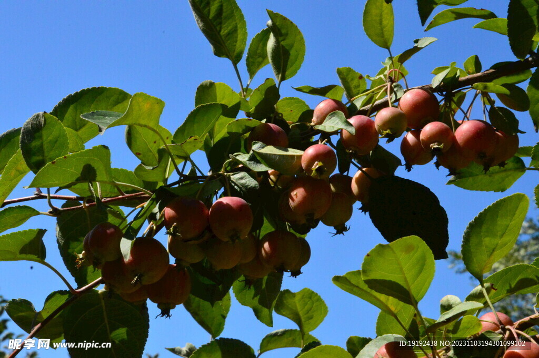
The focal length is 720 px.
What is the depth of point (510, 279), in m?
0.490
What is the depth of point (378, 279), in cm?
43.4
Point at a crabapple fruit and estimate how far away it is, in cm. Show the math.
Pixel: (170, 289)
Endpoints: (158, 308), (185, 268)
Apparent size = √((185 - 158)² + (308 - 268)²) = 48 px
Physical size ≈ 3.1 cm
Depth = focal length · physical size / apparent size = 720 · 3.1 / 48 = 46.5 cm
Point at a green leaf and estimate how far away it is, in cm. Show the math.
Pixel: (493, 234)
Endpoints: (467, 269), (521, 194)
Apparent size = √((521 - 467)² + (269 - 194)²) = 92 px
Physical size ≈ 6.1 cm
Depth = focal length · physical size / apparent size = 720 · 6.1 / 92 = 47.7 cm
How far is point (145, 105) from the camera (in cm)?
46.9
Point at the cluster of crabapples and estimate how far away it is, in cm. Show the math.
Pixel: (426, 133)
Endpoints: (316, 112), (516, 150)
Apparent size = √((516 - 316)² + (150 - 112)²) = 204 px
Physical size ≈ 13.7 cm
Depth = focal length · physical size / apparent size = 720 · 13.7 / 204 = 48.4 cm
